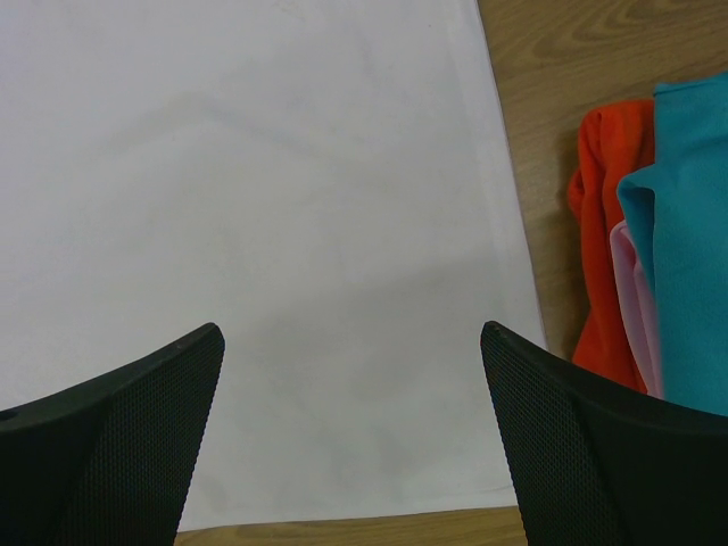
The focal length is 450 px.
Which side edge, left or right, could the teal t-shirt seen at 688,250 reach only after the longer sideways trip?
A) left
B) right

A) left

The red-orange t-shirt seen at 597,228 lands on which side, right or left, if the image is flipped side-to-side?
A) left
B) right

A) left

